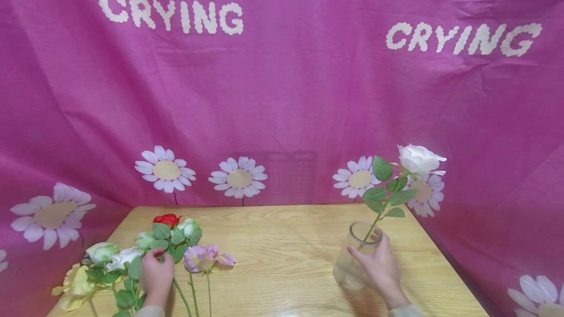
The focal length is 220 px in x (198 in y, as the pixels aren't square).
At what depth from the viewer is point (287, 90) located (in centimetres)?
57.0

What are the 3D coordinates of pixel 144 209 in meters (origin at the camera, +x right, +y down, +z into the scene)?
(-0.472, 0.200, 0.779)

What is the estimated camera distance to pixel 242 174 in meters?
0.706

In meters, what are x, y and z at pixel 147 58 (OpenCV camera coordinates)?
(-0.279, -0.235, 0.468)

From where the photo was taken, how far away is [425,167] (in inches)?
15.81

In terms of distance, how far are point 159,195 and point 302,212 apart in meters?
0.494

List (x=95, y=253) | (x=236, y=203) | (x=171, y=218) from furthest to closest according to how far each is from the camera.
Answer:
(x=236, y=203), (x=171, y=218), (x=95, y=253)

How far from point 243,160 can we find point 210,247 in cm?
28.5

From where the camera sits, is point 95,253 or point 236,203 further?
point 236,203

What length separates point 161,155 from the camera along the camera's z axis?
2.157ft

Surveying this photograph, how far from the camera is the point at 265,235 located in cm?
69.5

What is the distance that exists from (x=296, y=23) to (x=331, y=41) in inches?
3.48

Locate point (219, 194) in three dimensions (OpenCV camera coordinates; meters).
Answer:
(-0.203, 0.134, 0.756)

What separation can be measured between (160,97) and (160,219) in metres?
0.400

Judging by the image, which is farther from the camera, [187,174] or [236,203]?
[236,203]

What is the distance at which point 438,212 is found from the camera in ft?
2.137

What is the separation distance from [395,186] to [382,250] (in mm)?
143

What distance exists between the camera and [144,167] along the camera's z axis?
654 mm

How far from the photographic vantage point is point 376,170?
1.440ft

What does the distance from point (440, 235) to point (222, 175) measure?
0.685 metres

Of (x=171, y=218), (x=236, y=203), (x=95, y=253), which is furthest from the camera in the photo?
(x=236, y=203)

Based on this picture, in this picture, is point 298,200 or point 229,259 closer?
point 229,259

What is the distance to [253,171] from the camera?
70.8cm
